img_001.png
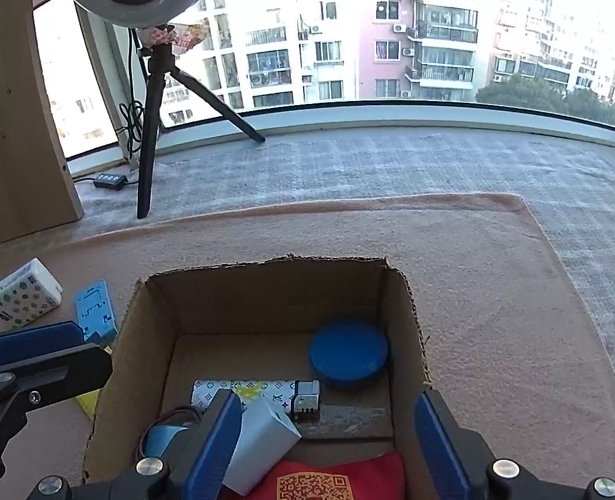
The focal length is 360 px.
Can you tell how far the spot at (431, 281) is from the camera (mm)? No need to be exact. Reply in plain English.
Looking through the camera, the spot at (431, 281) is about 278 millimetres away.
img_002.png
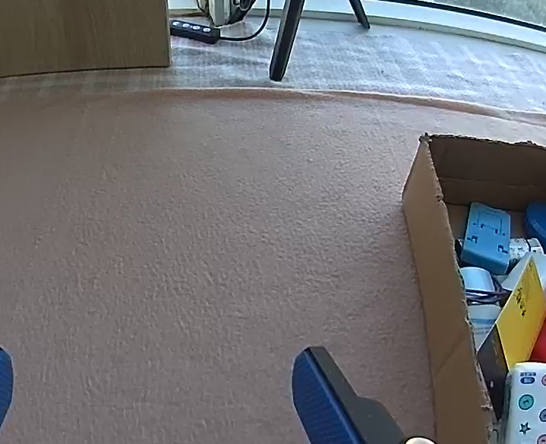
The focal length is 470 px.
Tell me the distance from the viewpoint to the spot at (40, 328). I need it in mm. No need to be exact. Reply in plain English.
The distance from the camera to the spot at (40, 328) is 265 millimetres.
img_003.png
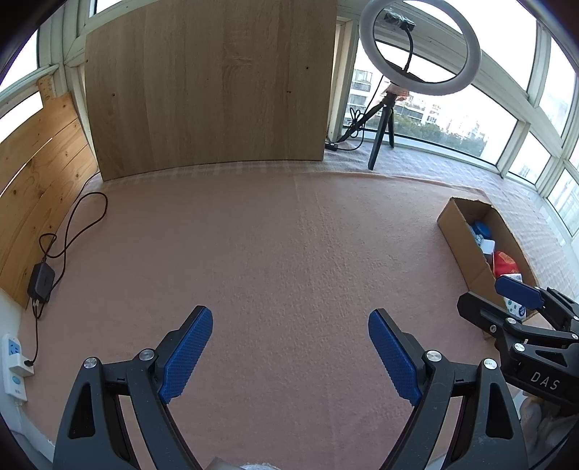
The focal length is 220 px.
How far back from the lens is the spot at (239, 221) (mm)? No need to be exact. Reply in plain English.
The spot at (239, 221) is at a depth of 337 millimetres.
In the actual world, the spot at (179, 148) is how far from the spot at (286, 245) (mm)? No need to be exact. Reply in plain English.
Taking depth into account, the spot at (179, 148) and the spot at (286, 245) are 323 millimetres apart.
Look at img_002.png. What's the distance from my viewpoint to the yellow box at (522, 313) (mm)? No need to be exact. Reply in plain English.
From the lens, the yellow box at (522, 313) is about 245 millimetres away.
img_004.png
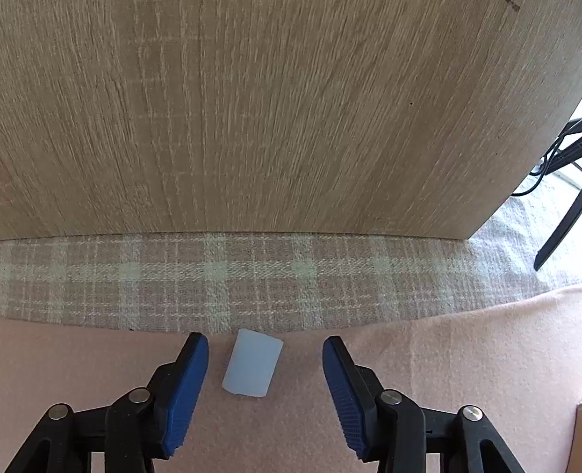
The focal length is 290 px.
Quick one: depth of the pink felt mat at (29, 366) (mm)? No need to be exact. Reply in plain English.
From the viewpoint of this photo, the pink felt mat at (29, 366) is 91 millimetres away.
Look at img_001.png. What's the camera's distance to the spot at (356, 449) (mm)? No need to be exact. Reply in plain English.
The scene depth at the spot at (356, 449) is 185 millimetres.
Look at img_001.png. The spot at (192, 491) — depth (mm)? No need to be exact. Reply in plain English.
The spot at (192, 491) is at a depth of 65 millimetres.
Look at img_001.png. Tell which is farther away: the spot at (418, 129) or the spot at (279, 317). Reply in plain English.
Of the spot at (418, 129) and the spot at (279, 317), the one farther from the camera is the spot at (418, 129).
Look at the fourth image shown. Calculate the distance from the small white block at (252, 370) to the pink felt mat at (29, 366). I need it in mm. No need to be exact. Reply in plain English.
From the small white block at (252, 370) to the pink felt mat at (29, 366) it is 123 millimetres.
